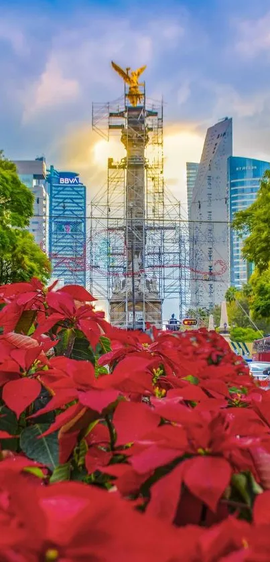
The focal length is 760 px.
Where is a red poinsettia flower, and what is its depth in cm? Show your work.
Position in the image: (73, 313)
Edge pixels: (46, 302), (107, 327)
Span in the image = √((107 - 46)² + (327 - 302)²) = 66 px
True span ≈ 22.0 cm
Depth = focal length · true span / span in the image = 760 · 22.0 / 66 = 253.3 cm
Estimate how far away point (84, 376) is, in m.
2.440
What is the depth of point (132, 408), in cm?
241.9
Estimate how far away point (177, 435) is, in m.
2.398
